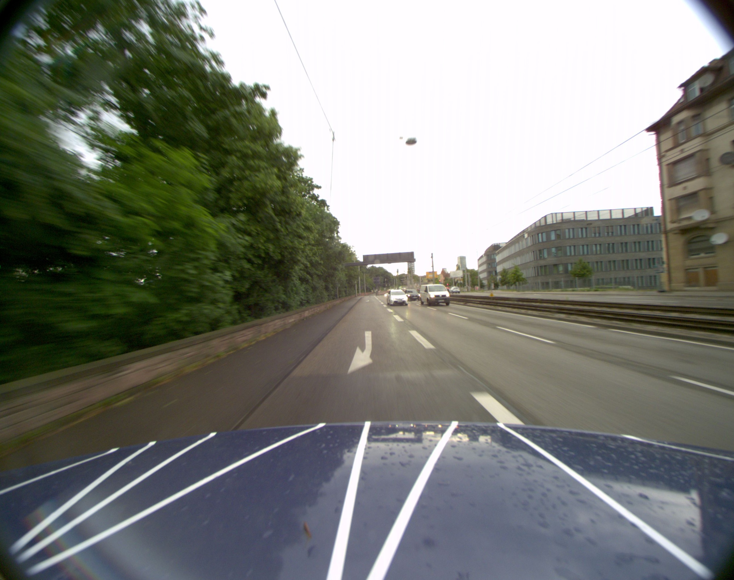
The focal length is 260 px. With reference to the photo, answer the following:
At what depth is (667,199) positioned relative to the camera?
24.1 meters

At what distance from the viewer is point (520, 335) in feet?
28.2

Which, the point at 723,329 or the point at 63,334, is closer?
the point at 63,334

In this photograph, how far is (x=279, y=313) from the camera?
1394 centimetres

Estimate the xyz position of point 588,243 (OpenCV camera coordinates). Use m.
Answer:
(46.04, -10.34, 54.04)

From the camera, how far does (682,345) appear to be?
6444mm

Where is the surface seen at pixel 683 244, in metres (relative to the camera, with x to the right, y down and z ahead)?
(28.25, -4.31, 23.10)

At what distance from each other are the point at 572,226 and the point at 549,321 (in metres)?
57.4

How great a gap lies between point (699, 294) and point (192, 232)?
3408 centimetres

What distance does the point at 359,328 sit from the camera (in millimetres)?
11447

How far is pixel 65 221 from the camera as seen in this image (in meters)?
3.63

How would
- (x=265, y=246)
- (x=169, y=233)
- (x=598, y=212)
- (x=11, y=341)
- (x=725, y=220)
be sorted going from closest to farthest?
(x=11, y=341) < (x=169, y=233) < (x=265, y=246) < (x=725, y=220) < (x=598, y=212)

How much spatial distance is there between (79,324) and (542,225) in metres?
69.6

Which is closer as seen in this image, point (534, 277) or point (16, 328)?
point (16, 328)

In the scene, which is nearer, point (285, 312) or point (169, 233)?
point (169, 233)

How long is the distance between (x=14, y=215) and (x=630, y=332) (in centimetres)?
1348

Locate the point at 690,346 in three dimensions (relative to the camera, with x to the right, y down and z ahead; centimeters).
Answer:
(787, 130, 629)

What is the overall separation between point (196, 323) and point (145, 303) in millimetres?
1915

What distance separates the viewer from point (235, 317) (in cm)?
991

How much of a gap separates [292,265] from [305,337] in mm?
3823

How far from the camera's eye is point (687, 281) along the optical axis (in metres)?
23.1

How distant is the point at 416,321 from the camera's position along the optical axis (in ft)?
44.1

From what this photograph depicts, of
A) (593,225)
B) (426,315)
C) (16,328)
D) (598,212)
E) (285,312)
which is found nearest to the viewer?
(16,328)
